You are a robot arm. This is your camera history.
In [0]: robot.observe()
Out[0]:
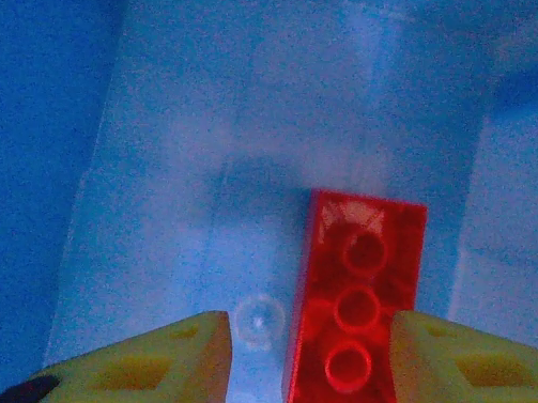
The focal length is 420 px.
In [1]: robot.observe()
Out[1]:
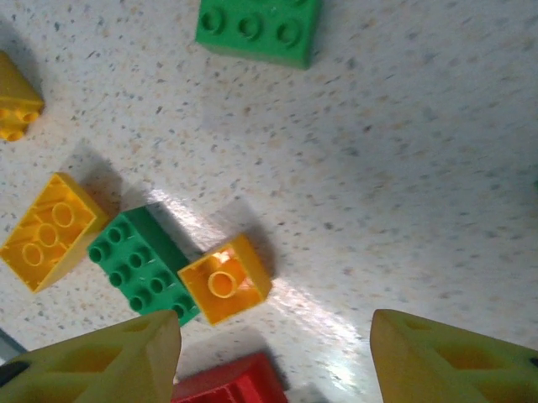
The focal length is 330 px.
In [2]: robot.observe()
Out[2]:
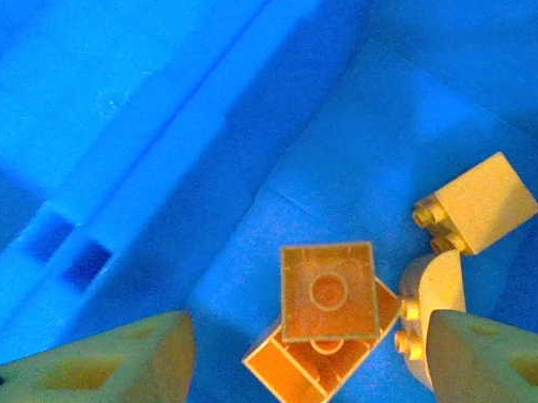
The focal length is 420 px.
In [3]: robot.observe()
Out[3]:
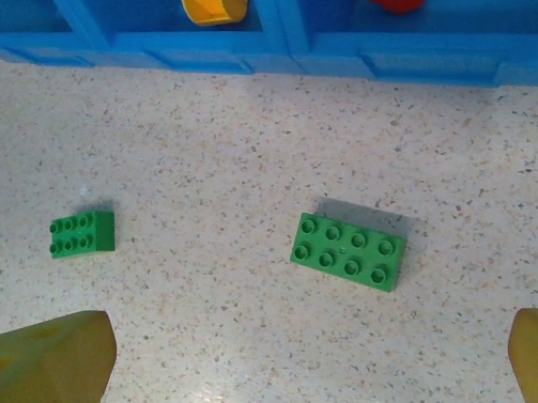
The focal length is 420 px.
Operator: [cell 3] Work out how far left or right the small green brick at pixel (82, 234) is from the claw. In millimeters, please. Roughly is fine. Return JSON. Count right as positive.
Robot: {"right_mm": -176}
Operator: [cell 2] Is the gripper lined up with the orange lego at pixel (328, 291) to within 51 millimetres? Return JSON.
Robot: {"result": true}
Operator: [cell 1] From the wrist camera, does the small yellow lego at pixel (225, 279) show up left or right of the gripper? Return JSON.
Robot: {"result": "left"}
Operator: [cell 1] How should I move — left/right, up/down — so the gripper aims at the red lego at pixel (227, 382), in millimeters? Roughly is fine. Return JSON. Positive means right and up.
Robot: {"right_mm": -23, "up_mm": -77}
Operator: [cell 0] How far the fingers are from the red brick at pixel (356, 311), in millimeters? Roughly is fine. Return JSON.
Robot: {"result_mm": 28}
